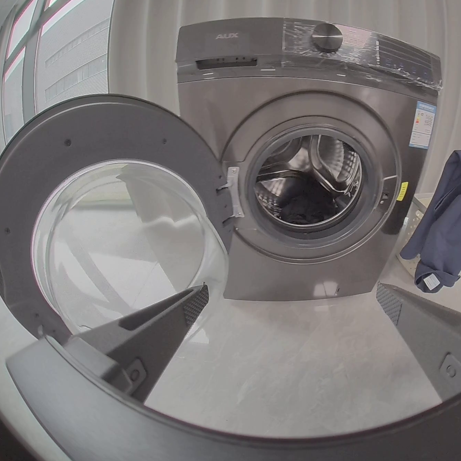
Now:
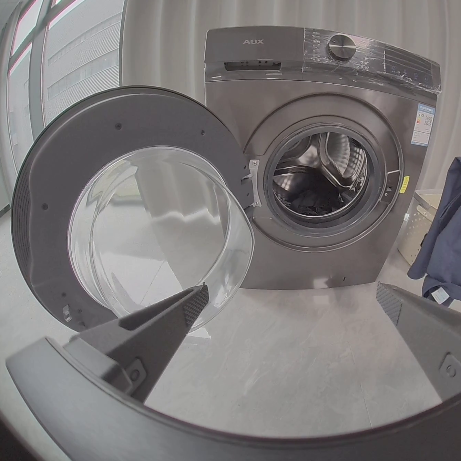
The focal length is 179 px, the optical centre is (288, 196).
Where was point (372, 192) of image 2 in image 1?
[367, 200]
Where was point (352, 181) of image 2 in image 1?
[347, 185]
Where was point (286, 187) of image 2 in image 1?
[277, 192]
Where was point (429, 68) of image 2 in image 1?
[429, 62]
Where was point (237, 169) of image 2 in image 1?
[210, 180]
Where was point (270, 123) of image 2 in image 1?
[250, 126]
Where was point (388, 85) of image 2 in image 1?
[383, 80]
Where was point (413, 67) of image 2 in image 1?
[411, 60]
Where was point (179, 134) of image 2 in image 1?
[138, 144]
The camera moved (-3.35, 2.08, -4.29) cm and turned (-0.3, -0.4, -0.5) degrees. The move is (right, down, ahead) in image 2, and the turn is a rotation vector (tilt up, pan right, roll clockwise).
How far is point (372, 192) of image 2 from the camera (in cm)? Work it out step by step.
Same point in image 1: (367, 200)
Lens distortion: too large to triangulate
Depth by eye ≈ 48.4 cm
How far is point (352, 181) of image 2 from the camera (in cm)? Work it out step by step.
Same point in image 1: (347, 185)
Lens distortion: small
Without the rotation = (347, 185) rotated by (0.3, 0.4, 0.5) degrees = (349, 185)
Parallax in y = 185 - 181 = 4 px, too small to triangulate
Depth by eye ≈ 79.5 cm
